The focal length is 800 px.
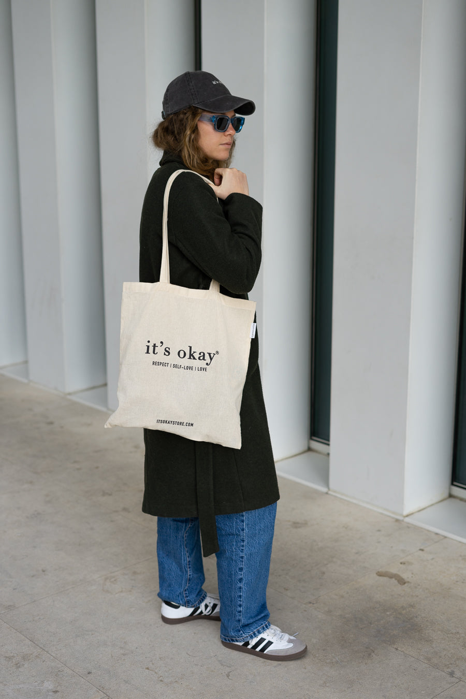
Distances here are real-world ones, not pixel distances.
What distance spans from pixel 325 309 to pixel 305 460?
2.94 feet

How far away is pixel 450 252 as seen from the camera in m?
3.81

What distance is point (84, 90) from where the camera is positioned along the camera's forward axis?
5922mm

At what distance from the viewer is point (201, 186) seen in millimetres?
2408

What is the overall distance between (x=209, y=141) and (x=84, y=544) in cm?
204

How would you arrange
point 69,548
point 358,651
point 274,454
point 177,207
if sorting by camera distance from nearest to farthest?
point 177,207 → point 358,651 → point 69,548 → point 274,454

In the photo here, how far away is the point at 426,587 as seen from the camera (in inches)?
129

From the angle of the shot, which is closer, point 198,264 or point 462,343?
point 198,264

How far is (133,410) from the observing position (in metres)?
2.48

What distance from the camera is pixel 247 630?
2773 mm

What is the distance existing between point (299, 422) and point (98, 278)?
2.29 meters

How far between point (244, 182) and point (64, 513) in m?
2.18

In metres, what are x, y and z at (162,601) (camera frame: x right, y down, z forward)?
(-0.28, 0.99, 3.13)

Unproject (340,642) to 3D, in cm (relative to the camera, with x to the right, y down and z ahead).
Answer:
(39, 106, 288)

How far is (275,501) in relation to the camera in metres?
2.67

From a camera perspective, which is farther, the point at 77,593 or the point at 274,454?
the point at 274,454

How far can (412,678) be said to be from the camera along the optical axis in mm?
2670

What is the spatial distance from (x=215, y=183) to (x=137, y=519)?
198 centimetres

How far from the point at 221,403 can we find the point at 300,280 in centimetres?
226

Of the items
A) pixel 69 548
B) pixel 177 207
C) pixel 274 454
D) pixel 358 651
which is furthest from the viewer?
pixel 274 454

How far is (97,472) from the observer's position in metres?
4.55

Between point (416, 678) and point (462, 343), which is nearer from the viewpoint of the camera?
point (416, 678)

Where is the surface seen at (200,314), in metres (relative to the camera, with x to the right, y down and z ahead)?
(-0.10, -0.11, 2.42)
